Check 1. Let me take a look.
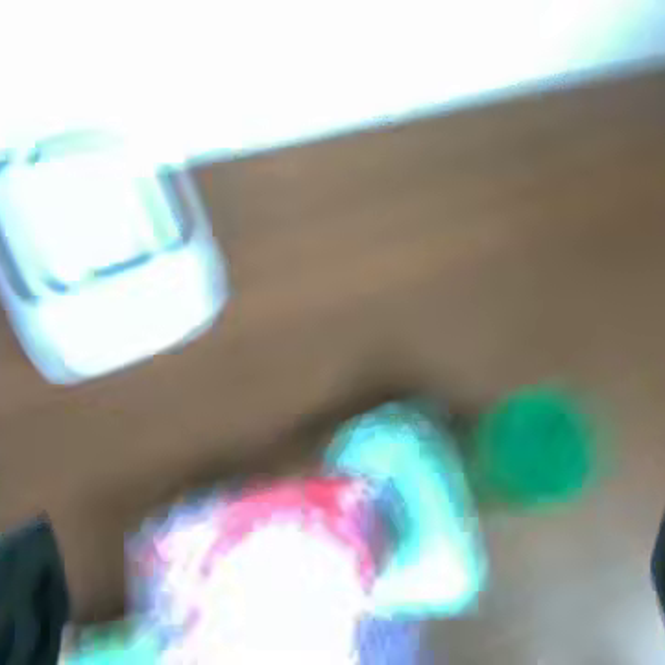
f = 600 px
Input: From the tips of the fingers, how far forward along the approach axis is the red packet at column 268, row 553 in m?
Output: Estimated 0.153 meters.
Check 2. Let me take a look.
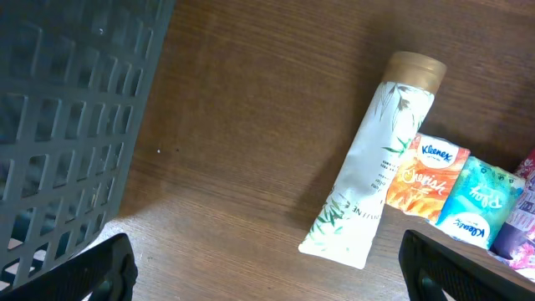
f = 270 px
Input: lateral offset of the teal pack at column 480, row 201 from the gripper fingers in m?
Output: It comes to 0.195 meters to the right.
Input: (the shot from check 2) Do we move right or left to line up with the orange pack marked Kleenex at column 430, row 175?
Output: The answer is right.
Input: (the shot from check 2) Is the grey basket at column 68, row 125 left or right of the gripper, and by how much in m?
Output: Something like 0.137 meters to the left.
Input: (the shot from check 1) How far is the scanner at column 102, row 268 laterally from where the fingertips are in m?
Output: 0.149 meters to the left or so.
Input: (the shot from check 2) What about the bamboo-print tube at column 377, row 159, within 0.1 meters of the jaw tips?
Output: No
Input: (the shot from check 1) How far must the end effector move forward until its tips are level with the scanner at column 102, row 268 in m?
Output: About 0.254 meters, forward only.
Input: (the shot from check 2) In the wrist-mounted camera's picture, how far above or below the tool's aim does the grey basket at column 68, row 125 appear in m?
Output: About 0.006 meters up.
